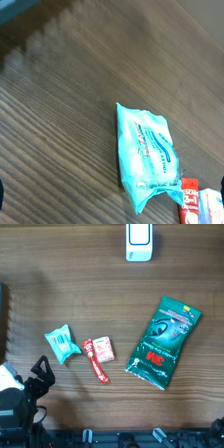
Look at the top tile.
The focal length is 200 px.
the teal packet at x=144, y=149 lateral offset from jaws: 30 mm to the right.
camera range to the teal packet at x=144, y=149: 213 mm.
